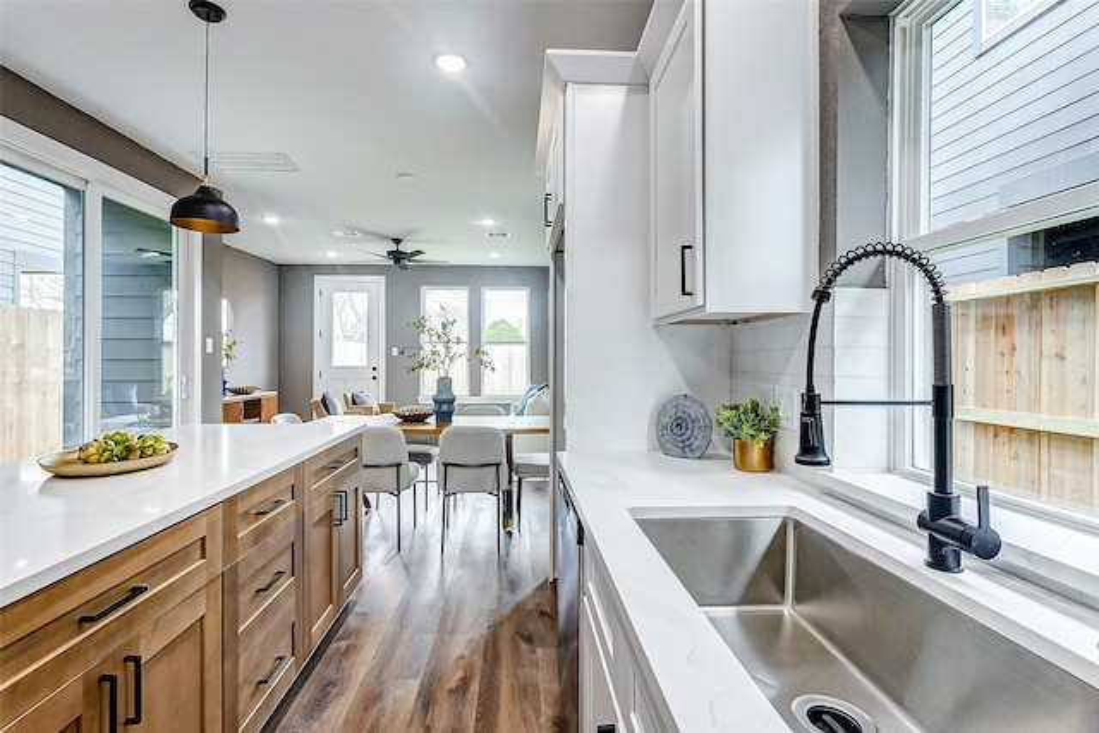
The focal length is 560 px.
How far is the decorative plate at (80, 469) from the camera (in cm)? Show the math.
Edges: (39, 466), (175, 455)
Real span ~ 37.2 cm
Span in pixels = sqrt((175 - 39)**2 + (466 - 455)**2) = 136 px
Distance from the camera = focal length * real span / span in pixels = 560 * 37.2 / 136 = 153.2 cm
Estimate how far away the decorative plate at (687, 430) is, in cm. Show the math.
Edges: (684, 393), (684, 459)
Real span ~ 21.5 cm
Span in pixels = 459 - 393 = 66 px
Distance from the camera = focal length * real span / span in pixels = 560 * 21.5 / 66 = 182.4 cm
